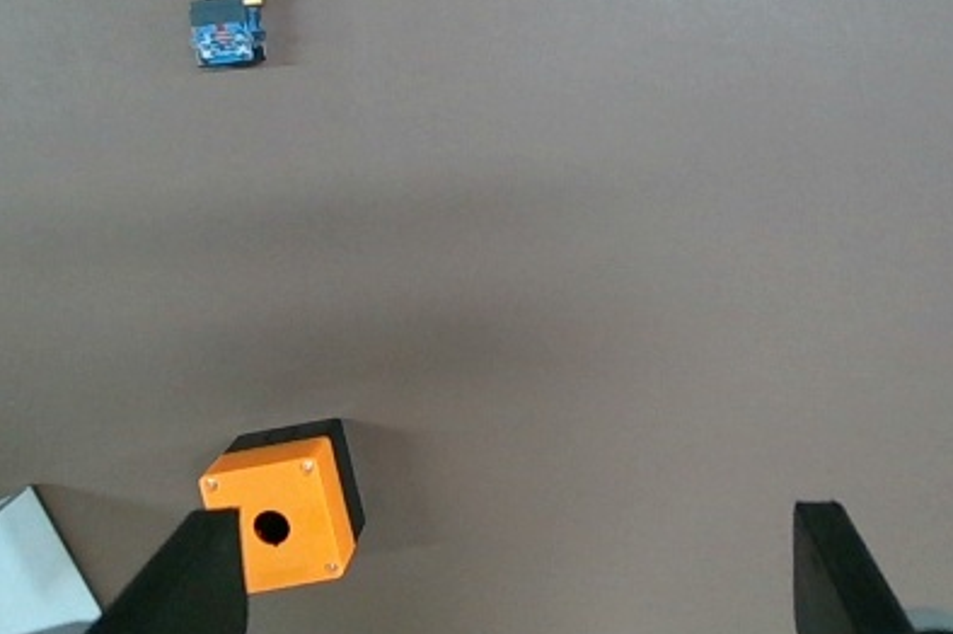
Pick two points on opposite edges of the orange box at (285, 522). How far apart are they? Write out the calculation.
True span ≈ 9.5 cm
Endpoints: (267, 432), (298, 584)
Span in the image = sqrt((298 - 267)^2 + (584 - 432)^2) = 155 px
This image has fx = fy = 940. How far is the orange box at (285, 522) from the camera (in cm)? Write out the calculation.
Depth = focal length * true span / span in the image = 940 * 9.5 / 155 = 57.6 cm
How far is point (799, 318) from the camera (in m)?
0.607
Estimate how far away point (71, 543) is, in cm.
62.4
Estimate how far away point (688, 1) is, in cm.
57.9
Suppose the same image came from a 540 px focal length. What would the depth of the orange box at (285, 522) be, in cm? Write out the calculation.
Depth = focal length * true span / span in the image = 540 * 9.5 / 155 = 33.1 cm
